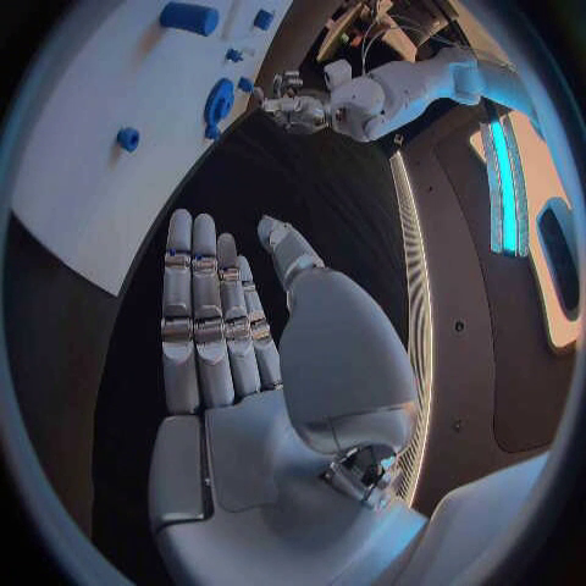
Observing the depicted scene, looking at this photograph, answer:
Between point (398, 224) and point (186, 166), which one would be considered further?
point (398, 224)

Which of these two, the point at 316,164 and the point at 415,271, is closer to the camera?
the point at 316,164

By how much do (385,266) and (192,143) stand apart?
4.551ft

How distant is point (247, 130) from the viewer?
29.35 inches

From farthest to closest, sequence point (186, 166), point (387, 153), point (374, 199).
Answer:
point (387, 153)
point (374, 199)
point (186, 166)

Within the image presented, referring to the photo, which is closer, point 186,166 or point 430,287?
point 186,166

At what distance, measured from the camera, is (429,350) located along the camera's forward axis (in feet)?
3.56

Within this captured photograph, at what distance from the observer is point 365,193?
1.28 metres

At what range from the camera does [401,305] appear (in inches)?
49.21

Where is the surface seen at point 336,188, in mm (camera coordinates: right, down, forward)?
(339, -594, 1053)

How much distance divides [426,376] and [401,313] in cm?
50.4

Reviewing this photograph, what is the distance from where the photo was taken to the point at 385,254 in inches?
49.03

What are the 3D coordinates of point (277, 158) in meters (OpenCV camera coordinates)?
(-0.061, -0.616, 0.820)

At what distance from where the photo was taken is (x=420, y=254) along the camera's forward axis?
4.566 ft

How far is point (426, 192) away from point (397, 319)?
1399 millimetres

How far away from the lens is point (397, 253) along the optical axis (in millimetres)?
1389

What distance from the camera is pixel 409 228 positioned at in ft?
5.03

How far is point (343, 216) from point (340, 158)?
538 mm

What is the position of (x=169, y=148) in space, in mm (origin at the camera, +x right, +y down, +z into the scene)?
(-139, -135, 134)

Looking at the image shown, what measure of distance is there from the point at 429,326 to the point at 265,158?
65.10 inches

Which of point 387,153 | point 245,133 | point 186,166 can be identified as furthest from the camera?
point 387,153

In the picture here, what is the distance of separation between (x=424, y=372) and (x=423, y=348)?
0.559 feet

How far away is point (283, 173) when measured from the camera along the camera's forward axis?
820 millimetres
